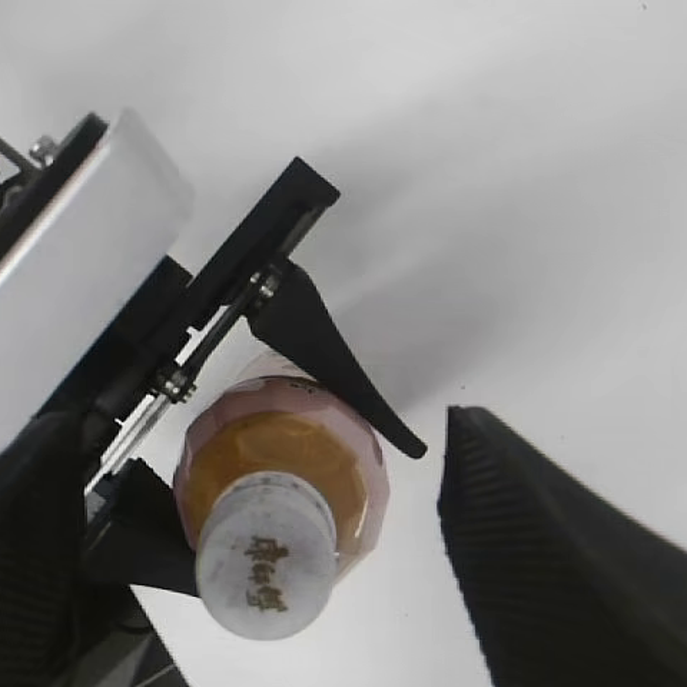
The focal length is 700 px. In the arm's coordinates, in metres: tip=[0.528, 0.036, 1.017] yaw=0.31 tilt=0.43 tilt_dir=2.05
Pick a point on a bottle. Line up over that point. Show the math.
Bottle: pixel (281, 480)
Where the gripper would land: (283, 404)
Offset right in the image ≈ 0.001 m
Offset up in the image ≈ -0.014 m
Image right, in the arm's axes = (cos(yaw), sin(yaw)) = (cos(0.31), sin(0.31)) = (0.952, 0.305)
Image up, in the arm's axes = (-sin(yaw), cos(yaw)) = (-0.305, 0.952)
Move = offset right × image right + offset up × image up = 0.001 × (0.952, 0.305) + (-0.014) × (-0.305, 0.952) = (0.005, -0.013) m
Goal = tip + move = (0.528, 0.036) + (0.005, -0.013) = (0.533, 0.023) m
Distance to move = √(0.005² + (-0.013)²) = 0.014 m
Lined up already (within 0.02 m)? 0.014 < 0.02, so yes
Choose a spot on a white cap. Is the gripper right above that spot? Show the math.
White cap: pixel (268, 537)
Where the gripper would land: (283, 404)
Offset right in the image ≈ -0.002 m
Offset up in the image ≈ -0.022 m
Image right, in the arm's axes = (cos(yaw), sin(yaw)) = (cos(0.31), sin(0.31)) = (0.952, 0.305)
Image up, in the arm's axes = (-sin(yaw), cos(yaw)) = (-0.305, 0.952)
Move = offset right × image right + offset up × image up = -0.002 × (0.952, 0.305) + (-0.022) × (-0.305, 0.952) = (0.005, -0.022) m
Goal = tip + move = (0.528, 0.036) + (0.005, -0.022) = (0.533, 0.014) m
Distance to move = √(0.005² + (-0.022)²) = 0.023 m
Lined up (within 0.02 m)? 0.023 ≥ 0.02, so no
